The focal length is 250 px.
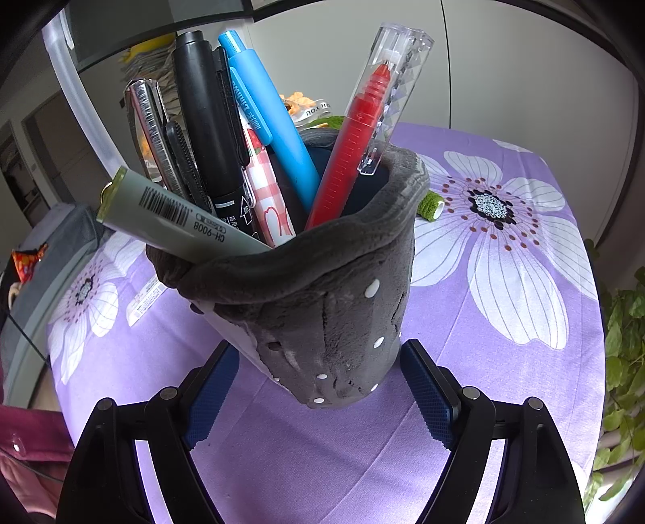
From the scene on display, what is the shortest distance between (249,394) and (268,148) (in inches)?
4.58

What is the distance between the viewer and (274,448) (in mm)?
98

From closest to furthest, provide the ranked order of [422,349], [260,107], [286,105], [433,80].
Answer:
1. [260,107]
2. [422,349]
3. [286,105]
4. [433,80]

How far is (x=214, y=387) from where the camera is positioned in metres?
0.084

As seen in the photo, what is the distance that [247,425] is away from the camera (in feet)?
0.352

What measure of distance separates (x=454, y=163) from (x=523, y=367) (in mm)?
230

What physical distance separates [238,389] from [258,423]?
0.023 metres

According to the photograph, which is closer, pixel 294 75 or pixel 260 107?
pixel 260 107

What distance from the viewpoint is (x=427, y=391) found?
8.0 centimetres

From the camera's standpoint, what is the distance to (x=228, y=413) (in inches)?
4.42

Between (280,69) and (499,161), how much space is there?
24.29 inches

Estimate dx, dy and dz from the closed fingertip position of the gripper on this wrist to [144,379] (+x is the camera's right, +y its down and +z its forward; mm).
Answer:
(-124, 36, 2)

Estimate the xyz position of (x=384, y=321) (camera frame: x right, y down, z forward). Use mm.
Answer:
(16, 12, 62)

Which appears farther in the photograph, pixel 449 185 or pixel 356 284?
pixel 449 185

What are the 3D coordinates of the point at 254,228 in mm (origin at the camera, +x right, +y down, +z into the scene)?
(-21, -15, 77)

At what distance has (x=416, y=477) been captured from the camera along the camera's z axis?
77 millimetres

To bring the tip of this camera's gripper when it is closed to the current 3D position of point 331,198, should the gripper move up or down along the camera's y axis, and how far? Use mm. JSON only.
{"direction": "up", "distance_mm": 59}

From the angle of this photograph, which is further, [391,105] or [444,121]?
[444,121]

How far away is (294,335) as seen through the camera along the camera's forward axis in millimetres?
50

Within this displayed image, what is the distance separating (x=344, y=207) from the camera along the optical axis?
0.240 ft

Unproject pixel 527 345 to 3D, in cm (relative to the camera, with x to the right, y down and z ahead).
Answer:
(11.9, 4.0, 10.2)

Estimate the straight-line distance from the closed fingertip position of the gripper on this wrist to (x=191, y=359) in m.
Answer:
0.085

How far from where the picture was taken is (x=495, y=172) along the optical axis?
0.213 metres

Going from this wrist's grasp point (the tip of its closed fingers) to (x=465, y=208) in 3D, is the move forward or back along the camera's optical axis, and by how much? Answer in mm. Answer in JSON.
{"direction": "forward", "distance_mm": 54}

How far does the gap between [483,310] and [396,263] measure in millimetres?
113

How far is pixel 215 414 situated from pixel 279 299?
0.073 m

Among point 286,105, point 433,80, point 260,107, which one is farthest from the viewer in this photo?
point 433,80
